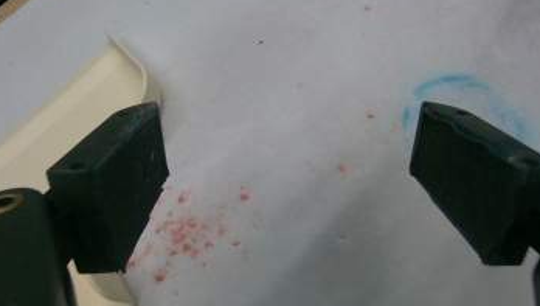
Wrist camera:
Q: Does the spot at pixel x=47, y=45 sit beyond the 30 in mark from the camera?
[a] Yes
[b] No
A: b
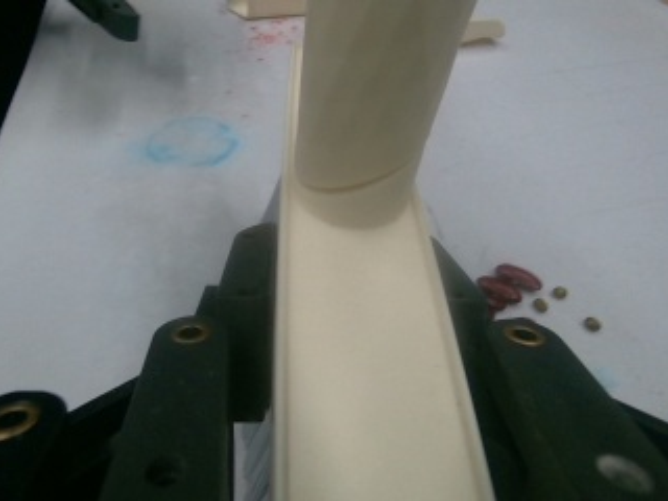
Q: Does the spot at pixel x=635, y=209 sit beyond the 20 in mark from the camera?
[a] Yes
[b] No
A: b
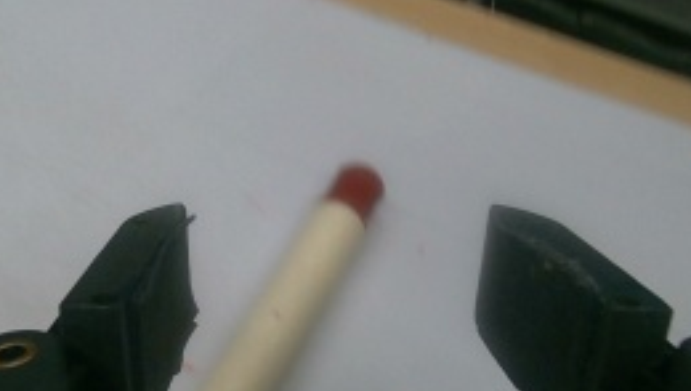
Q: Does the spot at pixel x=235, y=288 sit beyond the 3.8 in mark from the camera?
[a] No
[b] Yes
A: b
